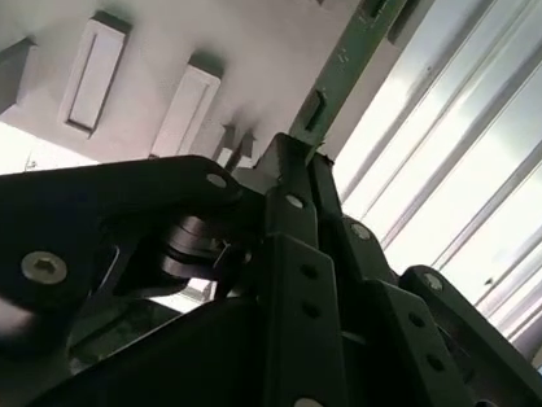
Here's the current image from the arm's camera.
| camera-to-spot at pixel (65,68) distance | 25 centimeters |
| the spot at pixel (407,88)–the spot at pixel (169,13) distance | 12 centimeters |
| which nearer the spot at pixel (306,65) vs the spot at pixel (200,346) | the spot at pixel (200,346) |
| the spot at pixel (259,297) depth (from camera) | 9 centimeters |
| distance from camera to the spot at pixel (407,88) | 26 centimeters |
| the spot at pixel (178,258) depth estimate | 11 centimeters |
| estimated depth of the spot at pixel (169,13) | 23 centimeters |
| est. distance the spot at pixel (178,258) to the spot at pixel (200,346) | 4 centimeters |
